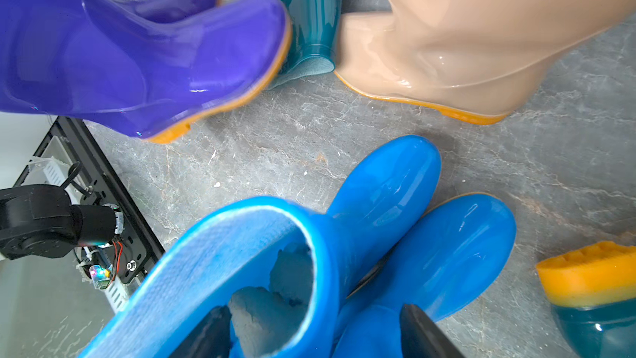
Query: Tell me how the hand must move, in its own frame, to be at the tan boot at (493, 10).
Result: right by 4.1 in, up by 4.0 in, forward by 4.4 in
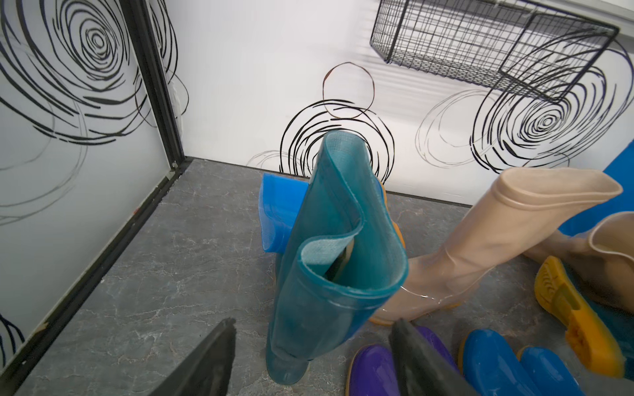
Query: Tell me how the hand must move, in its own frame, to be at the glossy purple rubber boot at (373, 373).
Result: right by 2.9 in, down by 8.6 in, forward by 3.7 in
